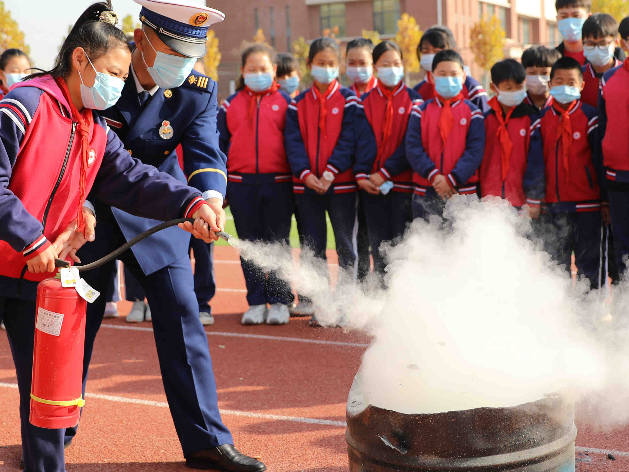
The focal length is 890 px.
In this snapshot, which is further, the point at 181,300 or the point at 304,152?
the point at 304,152

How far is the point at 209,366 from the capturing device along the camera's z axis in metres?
4.79

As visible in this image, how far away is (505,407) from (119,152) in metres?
2.32

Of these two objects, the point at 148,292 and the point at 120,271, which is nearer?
the point at 148,292

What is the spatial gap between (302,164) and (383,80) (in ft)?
4.07

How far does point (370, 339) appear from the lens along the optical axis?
7.88 m

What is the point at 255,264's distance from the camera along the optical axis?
350 inches

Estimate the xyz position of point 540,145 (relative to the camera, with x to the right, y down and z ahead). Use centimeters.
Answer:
(199, -80, 770)

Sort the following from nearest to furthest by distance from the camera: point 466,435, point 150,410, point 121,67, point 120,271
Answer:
point 466,435
point 121,67
point 150,410
point 120,271

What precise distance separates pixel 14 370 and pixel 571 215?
4864 mm

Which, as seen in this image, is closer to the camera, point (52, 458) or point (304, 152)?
point (52, 458)

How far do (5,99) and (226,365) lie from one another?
3624mm

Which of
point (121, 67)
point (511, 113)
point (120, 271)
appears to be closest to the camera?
point (121, 67)

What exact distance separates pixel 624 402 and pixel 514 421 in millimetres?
2824

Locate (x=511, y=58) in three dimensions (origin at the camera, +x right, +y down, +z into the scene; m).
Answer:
(1.84, -1.66, 8.19)

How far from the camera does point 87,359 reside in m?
4.98

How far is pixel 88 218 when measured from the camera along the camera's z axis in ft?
14.3

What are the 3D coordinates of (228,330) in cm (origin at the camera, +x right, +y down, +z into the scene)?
(-80, 89, 838)

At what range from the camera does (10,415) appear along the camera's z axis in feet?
19.9

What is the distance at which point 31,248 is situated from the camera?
3859mm

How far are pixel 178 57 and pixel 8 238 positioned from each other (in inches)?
52.3

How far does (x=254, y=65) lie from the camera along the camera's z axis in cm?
850

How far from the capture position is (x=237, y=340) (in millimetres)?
7993
